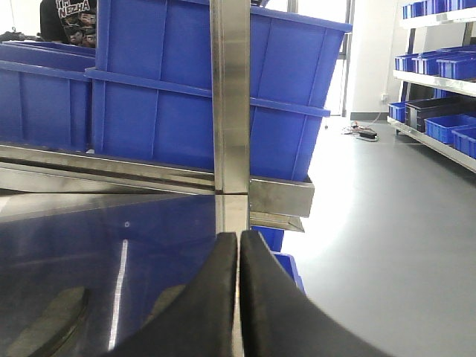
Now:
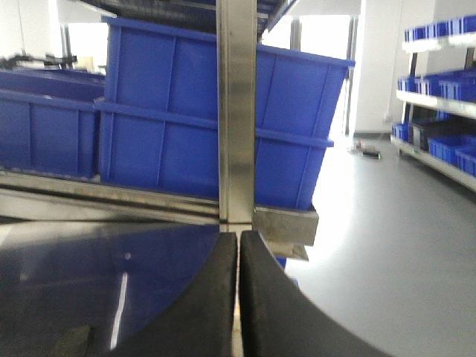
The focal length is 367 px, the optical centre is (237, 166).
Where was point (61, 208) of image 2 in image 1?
[54, 179]
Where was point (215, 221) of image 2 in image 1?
[210, 191]
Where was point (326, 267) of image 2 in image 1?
[322, 245]
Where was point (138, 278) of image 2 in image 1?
[134, 244]
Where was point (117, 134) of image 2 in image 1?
[110, 104]
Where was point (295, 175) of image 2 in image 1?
[292, 145]
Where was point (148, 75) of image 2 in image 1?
[140, 42]
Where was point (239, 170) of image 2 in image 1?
[235, 141]
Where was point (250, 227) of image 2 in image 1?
[246, 198]
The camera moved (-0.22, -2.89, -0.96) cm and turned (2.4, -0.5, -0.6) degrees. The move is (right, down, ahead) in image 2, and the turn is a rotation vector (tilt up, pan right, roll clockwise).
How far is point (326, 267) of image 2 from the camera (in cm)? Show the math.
Match in image 1: (322, 245)
Lens distortion: small
With the camera's turn undone = (322, 245) rotated by (-2.4, 0.5, 0.6) degrees = (325, 262)
Shift in y = 262 − 267 = -5 px, too small to triangulate
Depth ≈ 221.4 cm
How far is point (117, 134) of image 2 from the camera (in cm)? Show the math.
Match in image 1: (110, 104)
Lens distortion: small
With the camera's turn undone = (110, 104) rotated by (-2.4, 0.5, 0.6) degrees = (115, 119)
Shift in y = 119 − 134 = -15 px
Pixels from centre = 119 − 166 = -47 px
Depth = (focal length × move down − pixels from centre × move ahead) / shift = (367 × (-2.89) − (-47) × (-0.96)) / (-15) = (-1060.63 − 45.12) / (-15) = -1105.75 / (-15) = 73.7 cm
